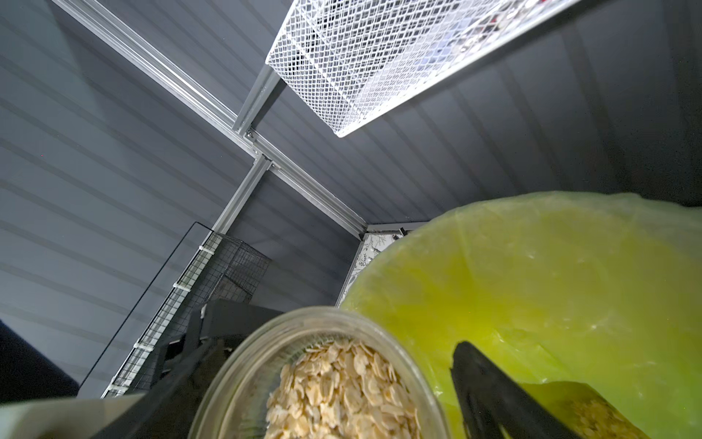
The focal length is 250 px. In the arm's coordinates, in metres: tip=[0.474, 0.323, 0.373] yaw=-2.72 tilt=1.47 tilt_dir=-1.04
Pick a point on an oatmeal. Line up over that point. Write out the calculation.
Oatmeal: pixel (342, 388)
Going straight down, the gripper lands at: (341, 356)
Error right in the image ≈ -0.008 m
Error up in the image ≈ -0.006 m
Image right, in the arm's axes = (cos(yaw), sin(yaw)) = (cos(-2.72), sin(-2.72)) = (-0.912, -0.409)
Image up, in the arm's axes = (-sin(yaw), cos(yaw)) = (0.409, -0.912)
Move = error right * image right + error up * image up = -0.008 * (-0.912, -0.409) + (-0.006) * (0.409, -0.912) = (0.005, 0.009) m
New position = tip + move = (0.474, 0.323) + (0.005, 0.009) = (0.479, 0.332) m
Length of the move = sqrt(0.005^2 + 0.009^2) = 0.010 m
Lined up already (within 0.02 m)? 0.010 < 0.02, so yes
